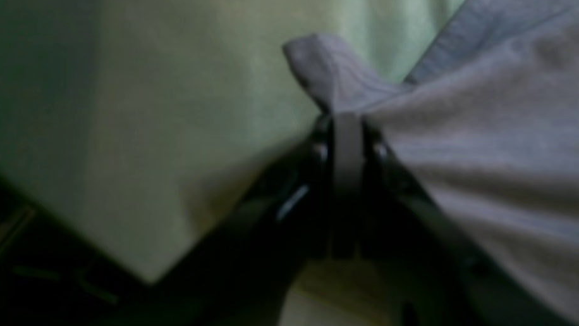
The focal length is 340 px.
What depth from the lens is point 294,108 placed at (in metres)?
0.201

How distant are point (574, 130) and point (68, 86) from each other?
29.5cm

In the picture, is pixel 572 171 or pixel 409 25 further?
pixel 409 25

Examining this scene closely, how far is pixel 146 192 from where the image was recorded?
18.9cm

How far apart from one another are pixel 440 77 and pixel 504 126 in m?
0.050

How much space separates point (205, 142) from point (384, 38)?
128 millimetres

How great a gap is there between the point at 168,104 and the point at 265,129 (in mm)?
55

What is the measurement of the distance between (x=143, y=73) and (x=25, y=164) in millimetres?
73

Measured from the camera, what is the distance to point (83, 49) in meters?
0.208

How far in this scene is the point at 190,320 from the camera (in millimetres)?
55

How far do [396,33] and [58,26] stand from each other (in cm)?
19.9

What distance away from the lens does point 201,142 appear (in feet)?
0.643

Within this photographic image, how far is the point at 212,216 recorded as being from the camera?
0.186 metres

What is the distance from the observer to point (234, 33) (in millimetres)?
213

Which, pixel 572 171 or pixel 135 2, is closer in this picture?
pixel 572 171

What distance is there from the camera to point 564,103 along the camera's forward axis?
194mm

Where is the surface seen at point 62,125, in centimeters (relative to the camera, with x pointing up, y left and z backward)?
(2.0, 11.7, -19.7)

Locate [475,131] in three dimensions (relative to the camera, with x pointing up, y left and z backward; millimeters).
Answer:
(19, -111, -191)

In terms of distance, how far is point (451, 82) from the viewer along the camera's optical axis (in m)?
0.191

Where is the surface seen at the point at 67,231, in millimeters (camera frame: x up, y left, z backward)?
(-34, 108, -185)
